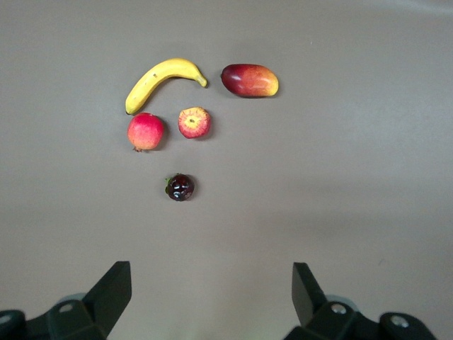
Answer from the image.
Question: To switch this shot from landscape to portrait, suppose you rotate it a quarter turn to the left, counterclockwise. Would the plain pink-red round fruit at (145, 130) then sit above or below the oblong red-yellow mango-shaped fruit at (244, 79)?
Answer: below

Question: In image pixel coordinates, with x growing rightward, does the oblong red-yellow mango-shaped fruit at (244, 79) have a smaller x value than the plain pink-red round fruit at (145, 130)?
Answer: no

